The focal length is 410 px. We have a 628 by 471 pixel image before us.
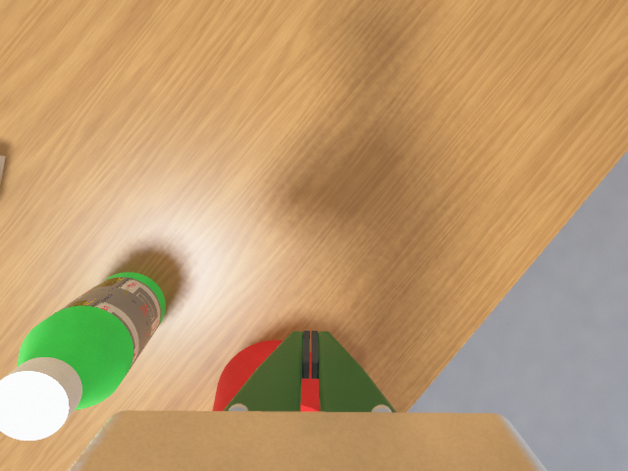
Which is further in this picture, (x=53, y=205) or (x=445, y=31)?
(x=445, y=31)

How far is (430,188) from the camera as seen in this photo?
1.025 feet

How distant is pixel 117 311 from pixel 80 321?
0.025 m

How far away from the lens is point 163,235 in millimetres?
290

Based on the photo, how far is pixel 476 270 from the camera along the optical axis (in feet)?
1.072

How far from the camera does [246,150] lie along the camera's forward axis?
0.951 ft

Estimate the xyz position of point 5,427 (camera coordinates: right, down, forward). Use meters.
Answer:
(-0.124, 0.077, 0.164)

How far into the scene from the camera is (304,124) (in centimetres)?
29.3

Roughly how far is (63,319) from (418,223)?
239 mm

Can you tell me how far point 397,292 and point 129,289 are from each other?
0.193m

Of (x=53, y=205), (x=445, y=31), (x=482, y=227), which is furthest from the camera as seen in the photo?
(x=482, y=227)

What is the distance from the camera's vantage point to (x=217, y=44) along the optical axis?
0.278 m

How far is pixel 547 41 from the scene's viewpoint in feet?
1.014

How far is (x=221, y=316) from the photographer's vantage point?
30.4cm

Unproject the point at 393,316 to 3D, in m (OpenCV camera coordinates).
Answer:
(0.063, 0.064, 0.323)

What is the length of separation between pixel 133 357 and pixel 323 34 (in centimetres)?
24.1

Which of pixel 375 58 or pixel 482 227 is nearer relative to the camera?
pixel 375 58

